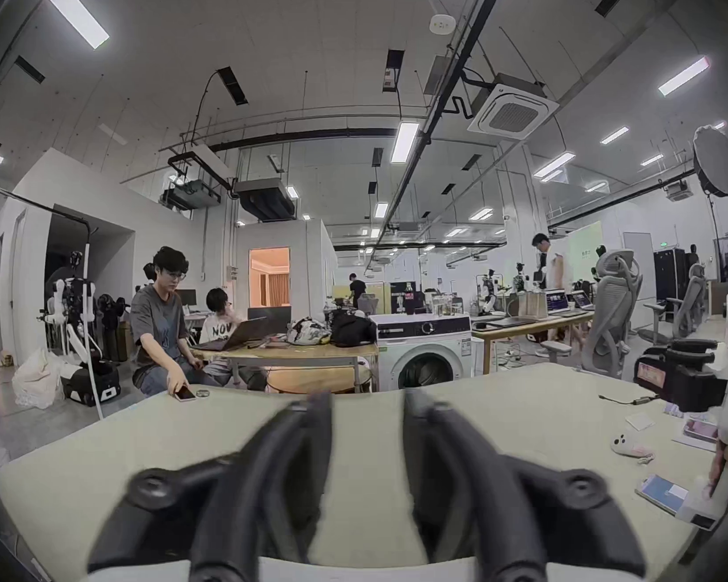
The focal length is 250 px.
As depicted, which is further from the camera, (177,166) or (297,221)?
(297,221)

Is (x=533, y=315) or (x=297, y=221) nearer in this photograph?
(x=533, y=315)

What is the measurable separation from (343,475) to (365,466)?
2.46 inches

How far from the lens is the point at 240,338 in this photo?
124.0 cm

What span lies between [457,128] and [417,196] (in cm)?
368.0

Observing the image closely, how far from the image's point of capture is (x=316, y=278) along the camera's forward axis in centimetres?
634.4

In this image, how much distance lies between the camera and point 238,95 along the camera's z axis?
3811mm

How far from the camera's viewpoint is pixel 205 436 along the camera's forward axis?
1.940 feet

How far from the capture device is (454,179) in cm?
817.2

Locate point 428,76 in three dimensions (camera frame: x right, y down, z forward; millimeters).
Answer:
(1308, -4314, 3744)

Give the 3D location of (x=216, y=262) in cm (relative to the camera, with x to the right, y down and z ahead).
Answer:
(-357.9, -66.5, 540.6)

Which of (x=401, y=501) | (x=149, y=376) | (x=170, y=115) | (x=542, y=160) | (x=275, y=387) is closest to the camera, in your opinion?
(x=401, y=501)

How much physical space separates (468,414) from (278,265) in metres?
6.406

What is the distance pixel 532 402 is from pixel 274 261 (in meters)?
6.593

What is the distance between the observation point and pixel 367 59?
130.98 inches

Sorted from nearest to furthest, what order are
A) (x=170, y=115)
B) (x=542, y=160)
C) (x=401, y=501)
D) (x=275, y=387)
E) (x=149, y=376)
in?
1. (x=401, y=501)
2. (x=149, y=376)
3. (x=275, y=387)
4. (x=170, y=115)
5. (x=542, y=160)

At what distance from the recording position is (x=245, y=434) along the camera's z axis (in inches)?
25.62

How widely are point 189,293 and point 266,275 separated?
2.250m

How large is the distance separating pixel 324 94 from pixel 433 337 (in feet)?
17.543

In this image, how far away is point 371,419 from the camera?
81.2cm

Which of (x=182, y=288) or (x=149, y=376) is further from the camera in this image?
(x=182, y=288)

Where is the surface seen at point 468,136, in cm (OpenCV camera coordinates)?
(288.0, -423.2, 570.0)

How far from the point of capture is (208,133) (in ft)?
15.055
